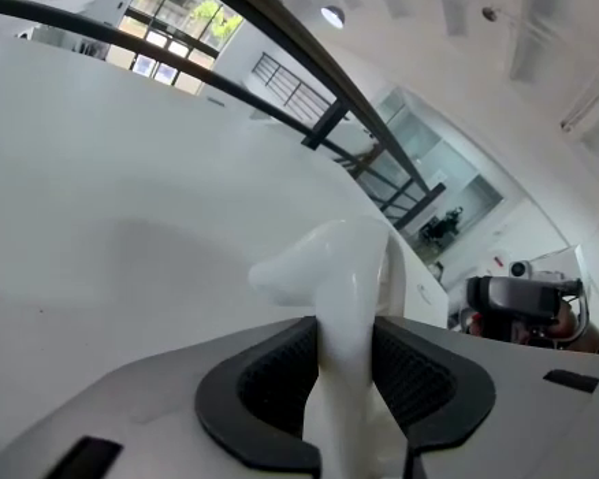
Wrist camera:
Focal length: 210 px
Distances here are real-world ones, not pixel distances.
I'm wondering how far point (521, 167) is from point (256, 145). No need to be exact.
442cm
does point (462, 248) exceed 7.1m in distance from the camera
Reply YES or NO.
NO
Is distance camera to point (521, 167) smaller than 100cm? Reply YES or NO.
NO
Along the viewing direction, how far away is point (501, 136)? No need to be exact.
236cm
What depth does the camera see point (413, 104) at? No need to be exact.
452cm
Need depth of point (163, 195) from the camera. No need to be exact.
20cm
